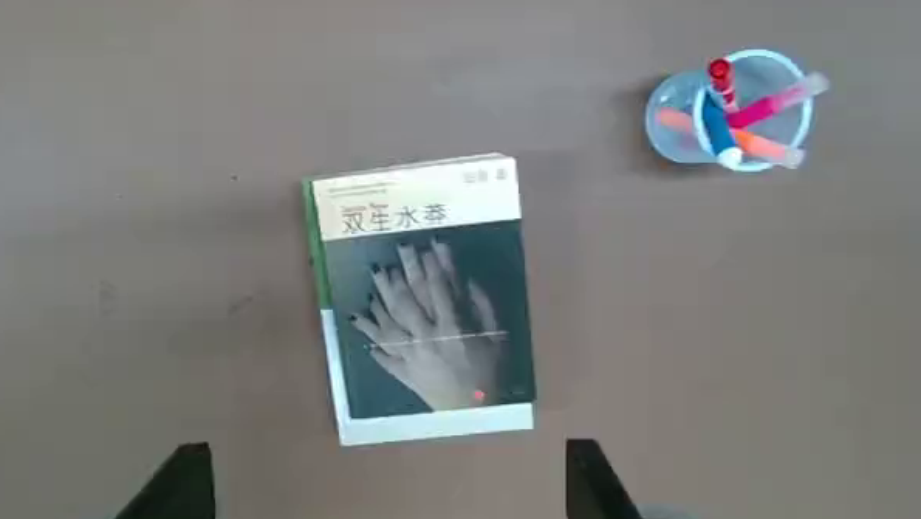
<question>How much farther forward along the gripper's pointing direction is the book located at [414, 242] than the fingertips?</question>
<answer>Around 34.3 centimeters.</answer>
